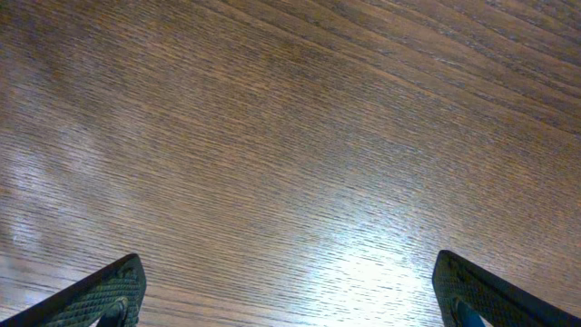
<question>What depth would a depth sensor at the camera report for point 14,290, in centimetres? Number only.</question>
<answer>16</answer>
<question>Tell me the distance from the viewpoint to point 341,261. Measure in centimetres. Number only.</question>
<answer>16</answer>
<question>Distance from point 266,195 to point 333,83, in centimetres? Number only.</question>
<answer>6</answer>
